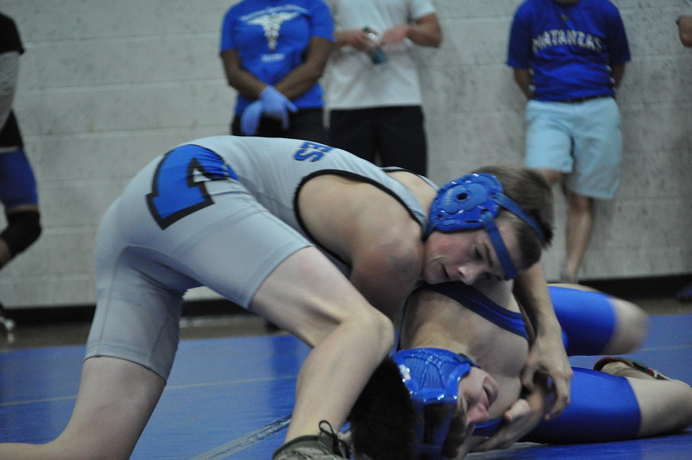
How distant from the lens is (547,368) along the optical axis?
4.35 m

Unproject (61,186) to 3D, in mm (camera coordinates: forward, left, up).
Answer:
(12343, 1996, 303)

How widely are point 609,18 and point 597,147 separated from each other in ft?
2.60

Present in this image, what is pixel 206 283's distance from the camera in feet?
12.7

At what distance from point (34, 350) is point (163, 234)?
6.01m

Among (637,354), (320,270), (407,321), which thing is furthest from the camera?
(637,354)

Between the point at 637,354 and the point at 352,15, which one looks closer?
the point at 637,354

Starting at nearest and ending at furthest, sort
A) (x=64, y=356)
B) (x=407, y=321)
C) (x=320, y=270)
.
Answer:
(x=320, y=270), (x=407, y=321), (x=64, y=356)

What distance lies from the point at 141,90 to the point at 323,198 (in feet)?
27.5

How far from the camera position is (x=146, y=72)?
12.2 metres

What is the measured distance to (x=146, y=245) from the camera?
4037mm

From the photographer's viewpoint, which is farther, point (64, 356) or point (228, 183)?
point (64, 356)

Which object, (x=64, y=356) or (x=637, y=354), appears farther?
(x=64, y=356)

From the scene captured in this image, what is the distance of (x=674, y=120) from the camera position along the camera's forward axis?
1195 centimetres

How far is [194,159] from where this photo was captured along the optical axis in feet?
13.5

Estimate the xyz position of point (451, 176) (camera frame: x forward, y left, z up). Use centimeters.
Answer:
(1206, -72, 37)

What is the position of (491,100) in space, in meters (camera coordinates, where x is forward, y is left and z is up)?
(11.98, -0.99, 0.88)

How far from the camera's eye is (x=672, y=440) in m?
4.53

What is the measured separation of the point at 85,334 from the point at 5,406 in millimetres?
5002

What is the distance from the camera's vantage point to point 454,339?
4.26 m

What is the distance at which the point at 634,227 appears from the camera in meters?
12.0

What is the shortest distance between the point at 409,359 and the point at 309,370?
0.50 m

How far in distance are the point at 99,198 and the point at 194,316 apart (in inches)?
41.9
